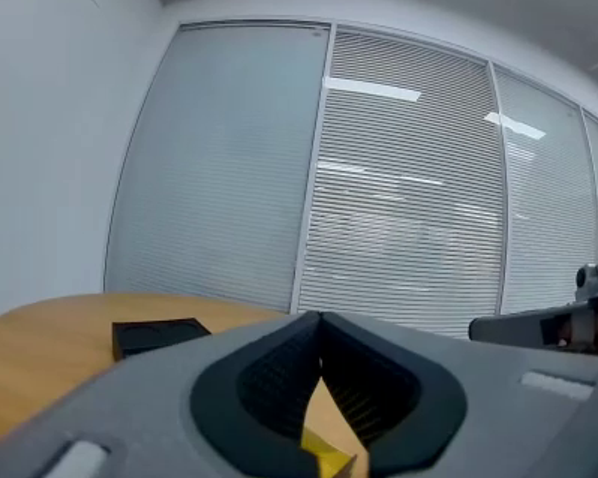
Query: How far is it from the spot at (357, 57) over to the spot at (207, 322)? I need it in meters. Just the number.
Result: 1.514
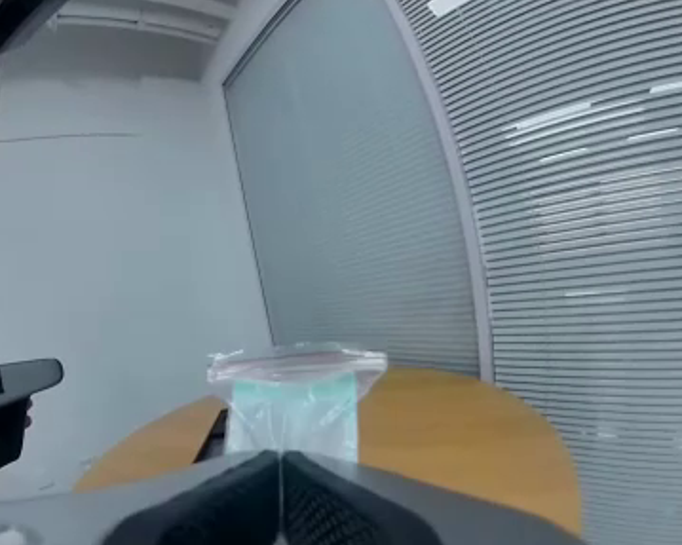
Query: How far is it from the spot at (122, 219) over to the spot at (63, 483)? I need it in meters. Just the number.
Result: 1.399
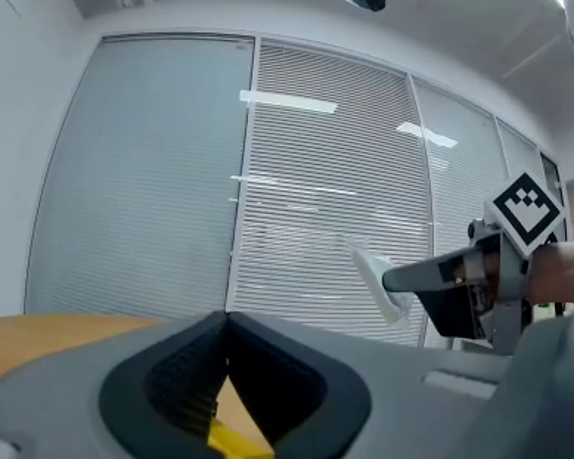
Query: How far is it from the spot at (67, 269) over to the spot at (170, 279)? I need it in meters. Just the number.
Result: 0.558
